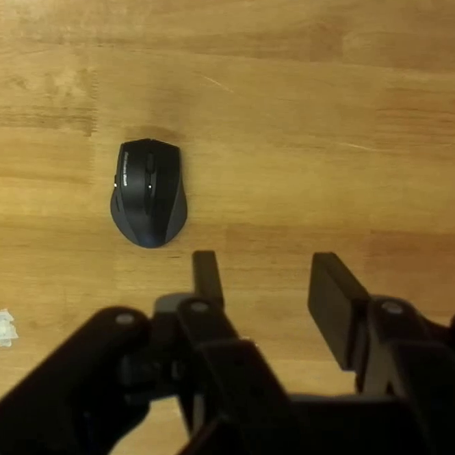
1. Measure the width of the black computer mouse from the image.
65 mm
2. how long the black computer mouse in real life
103 mm
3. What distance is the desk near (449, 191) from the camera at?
491 mm
